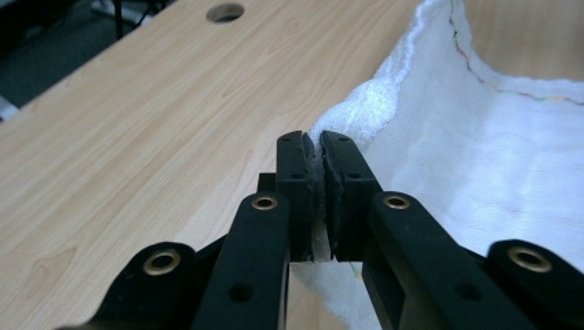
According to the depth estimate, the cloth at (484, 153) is 22.8 centimetres from the camera.
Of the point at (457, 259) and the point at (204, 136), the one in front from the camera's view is the point at (457, 259).
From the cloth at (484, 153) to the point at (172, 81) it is 29.4 centimetres.
